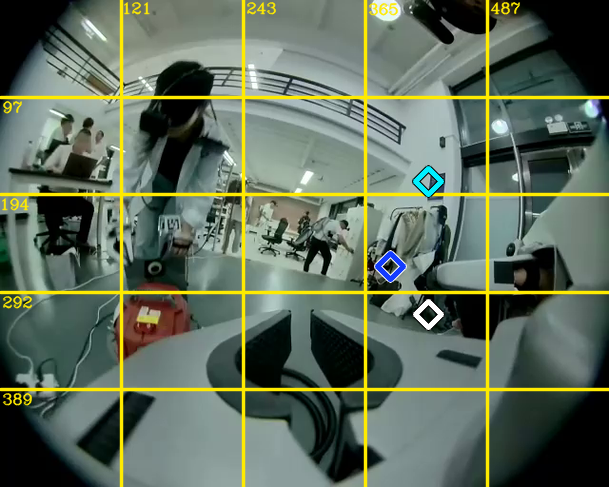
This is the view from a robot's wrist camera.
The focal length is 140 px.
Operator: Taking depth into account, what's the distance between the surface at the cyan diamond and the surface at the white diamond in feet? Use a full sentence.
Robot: From the surface at the cyan diamond to the surface at the white diamond it is 6.6 feet.
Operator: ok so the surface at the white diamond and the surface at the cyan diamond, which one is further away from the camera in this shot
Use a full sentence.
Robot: Of the surface at the white diamond and the surface at the cyan diamond, the one sitting further away is the surface at the cyan diamond.
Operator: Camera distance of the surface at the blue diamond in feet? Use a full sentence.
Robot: Relative to the camera, the surface at the blue diamond sits at a depth of 7.5 feet.
